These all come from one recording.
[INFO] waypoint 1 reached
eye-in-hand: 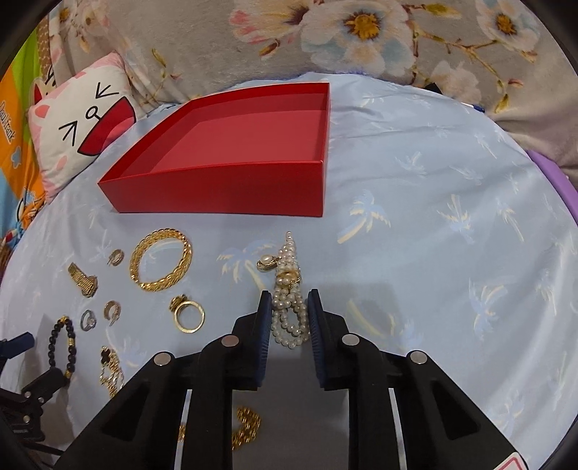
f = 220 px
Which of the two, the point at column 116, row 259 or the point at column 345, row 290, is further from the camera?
point at column 116, row 259
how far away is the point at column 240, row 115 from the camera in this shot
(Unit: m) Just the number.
0.328
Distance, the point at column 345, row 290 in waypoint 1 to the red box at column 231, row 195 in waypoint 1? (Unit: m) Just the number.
0.107
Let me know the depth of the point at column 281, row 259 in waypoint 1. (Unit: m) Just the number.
0.144
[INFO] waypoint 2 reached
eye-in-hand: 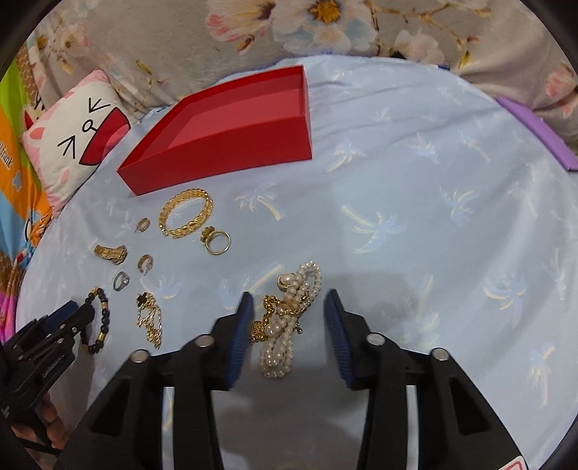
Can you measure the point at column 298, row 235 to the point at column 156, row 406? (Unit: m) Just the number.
0.135
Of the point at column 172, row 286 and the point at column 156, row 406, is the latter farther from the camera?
no
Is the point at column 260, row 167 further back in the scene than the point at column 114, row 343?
yes
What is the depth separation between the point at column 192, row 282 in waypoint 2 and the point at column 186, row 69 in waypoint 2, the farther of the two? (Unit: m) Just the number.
0.246
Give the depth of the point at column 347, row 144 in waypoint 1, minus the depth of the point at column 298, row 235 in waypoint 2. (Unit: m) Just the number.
0.073
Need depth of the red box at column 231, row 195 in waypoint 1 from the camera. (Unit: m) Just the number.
0.165
